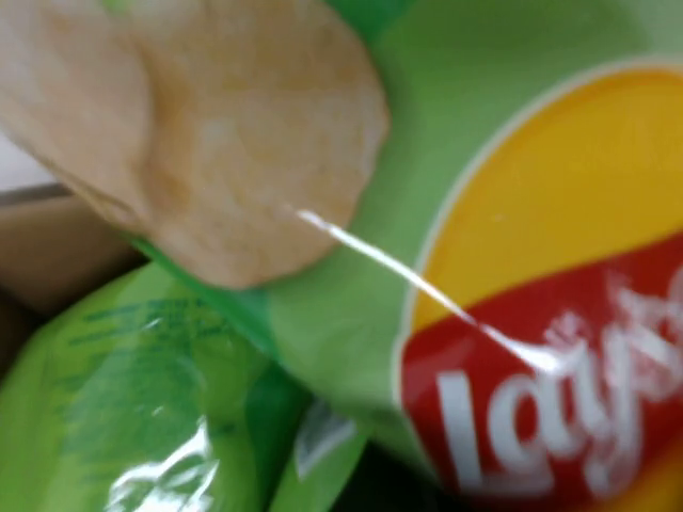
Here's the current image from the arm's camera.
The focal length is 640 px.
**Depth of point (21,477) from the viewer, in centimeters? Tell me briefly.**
From where the picture was taken, point (21,477) is about 20.0 centimeters away.

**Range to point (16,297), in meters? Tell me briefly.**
The z-distance from the camera to point (16,297) is 0.239 meters.

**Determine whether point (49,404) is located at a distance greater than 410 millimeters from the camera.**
no

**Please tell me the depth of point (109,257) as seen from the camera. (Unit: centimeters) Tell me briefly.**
Along the camera's viewing axis, point (109,257) is 23.7 centimeters out.

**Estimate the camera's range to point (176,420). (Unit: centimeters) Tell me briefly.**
The z-distance from the camera to point (176,420) is 18.7 centimeters.

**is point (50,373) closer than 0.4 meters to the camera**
yes

